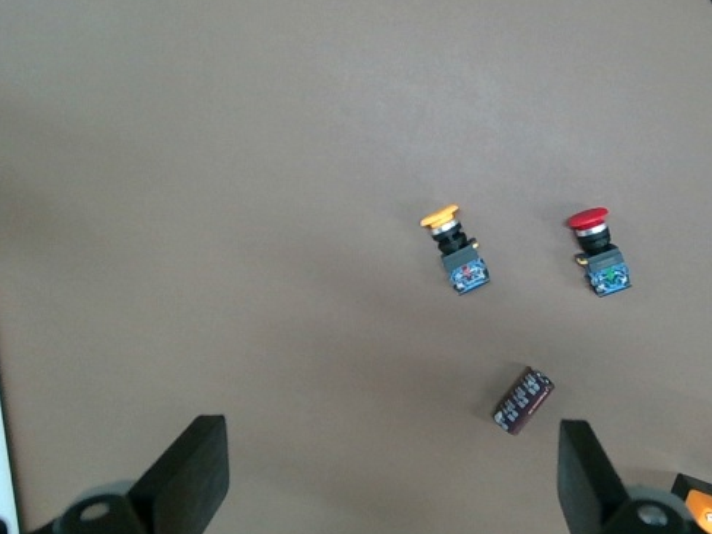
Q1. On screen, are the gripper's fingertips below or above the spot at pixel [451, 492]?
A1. above

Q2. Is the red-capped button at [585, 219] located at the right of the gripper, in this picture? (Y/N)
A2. Y

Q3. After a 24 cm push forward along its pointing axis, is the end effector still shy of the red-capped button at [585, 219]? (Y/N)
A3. Y

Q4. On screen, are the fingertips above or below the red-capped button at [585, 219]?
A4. below

